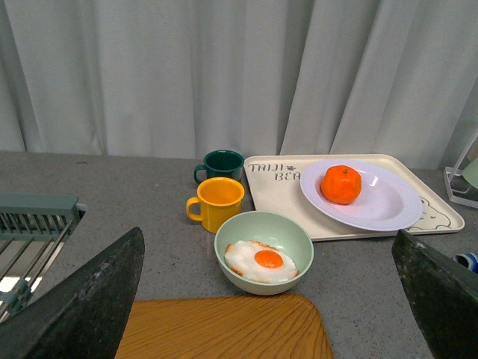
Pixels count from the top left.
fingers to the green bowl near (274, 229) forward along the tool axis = 28 cm
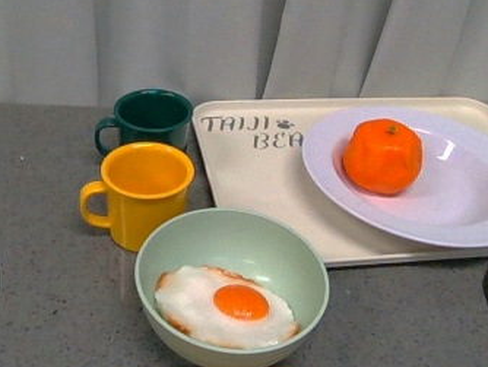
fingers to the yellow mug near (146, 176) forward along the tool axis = 35 cm
